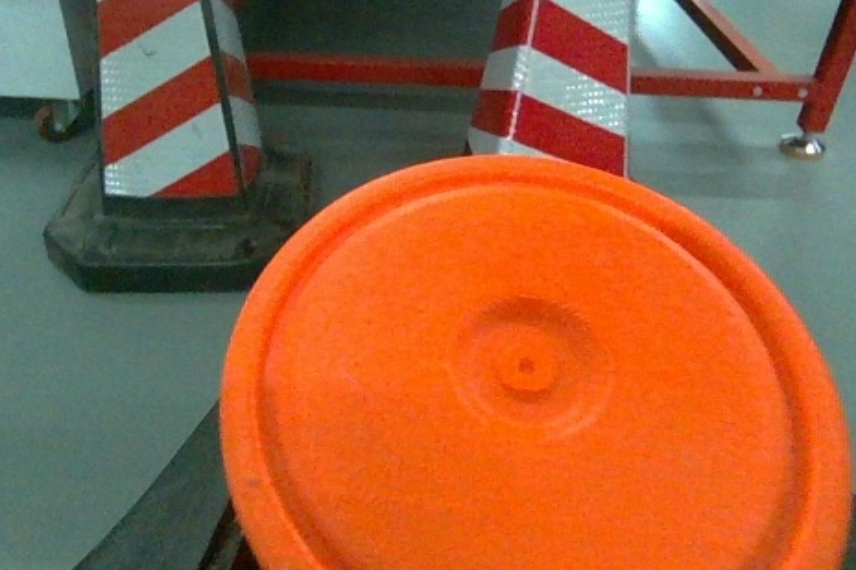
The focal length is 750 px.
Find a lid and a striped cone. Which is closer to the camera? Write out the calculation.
Lid: pixel (521, 397), depth: about 6.3 cm
Striped cone: pixel (552, 98), depth: about 98.7 cm
Comparison: 6.3 < 98.7
Answer: lid
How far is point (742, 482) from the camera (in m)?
0.060
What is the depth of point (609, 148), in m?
1.029
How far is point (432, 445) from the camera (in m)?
0.061
